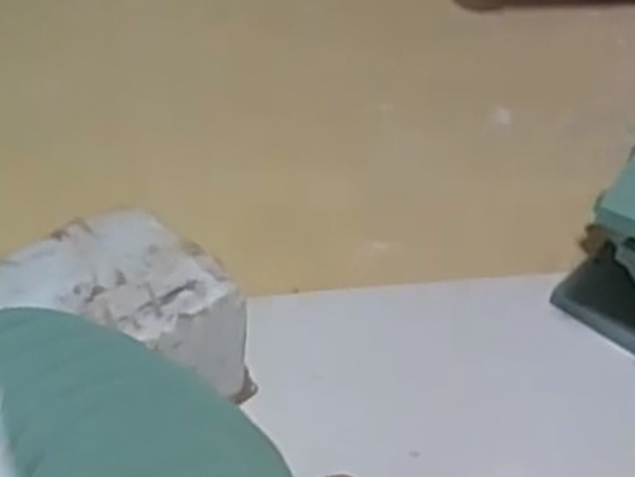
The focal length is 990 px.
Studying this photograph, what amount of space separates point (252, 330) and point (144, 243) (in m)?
0.12

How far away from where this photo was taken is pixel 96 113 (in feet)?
2.51

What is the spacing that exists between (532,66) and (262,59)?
223mm

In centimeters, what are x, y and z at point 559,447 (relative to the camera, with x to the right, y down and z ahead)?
(13.6, 12.0, 58.7)

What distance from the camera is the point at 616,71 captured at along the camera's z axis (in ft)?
2.86

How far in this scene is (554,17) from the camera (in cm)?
91.6

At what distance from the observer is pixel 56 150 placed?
0.74 m

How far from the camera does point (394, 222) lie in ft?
2.35

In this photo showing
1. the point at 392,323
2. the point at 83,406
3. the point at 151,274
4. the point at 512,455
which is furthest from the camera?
the point at 392,323

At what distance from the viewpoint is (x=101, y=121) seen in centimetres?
76.1

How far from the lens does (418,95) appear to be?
83.4 cm

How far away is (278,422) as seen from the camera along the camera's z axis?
1.912 ft

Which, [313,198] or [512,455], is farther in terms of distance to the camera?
[313,198]

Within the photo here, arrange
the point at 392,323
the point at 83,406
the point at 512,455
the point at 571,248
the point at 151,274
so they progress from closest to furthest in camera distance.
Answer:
1. the point at 83,406
2. the point at 151,274
3. the point at 512,455
4. the point at 392,323
5. the point at 571,248

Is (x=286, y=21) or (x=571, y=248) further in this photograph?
(x=286, y=21)

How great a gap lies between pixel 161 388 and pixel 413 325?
241 millimetres

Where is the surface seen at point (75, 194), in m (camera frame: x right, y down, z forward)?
(-0.182, -0.034, 0.730)

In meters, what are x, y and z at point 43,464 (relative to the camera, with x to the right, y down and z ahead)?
(-0.112, 0.093, 0.391)

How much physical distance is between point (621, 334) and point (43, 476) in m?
0.39

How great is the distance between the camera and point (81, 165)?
0.74 metres

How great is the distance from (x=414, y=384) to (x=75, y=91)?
0.36 meters

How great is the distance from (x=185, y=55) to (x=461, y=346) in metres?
0.34

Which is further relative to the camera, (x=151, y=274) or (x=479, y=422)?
(x=479, y=422)
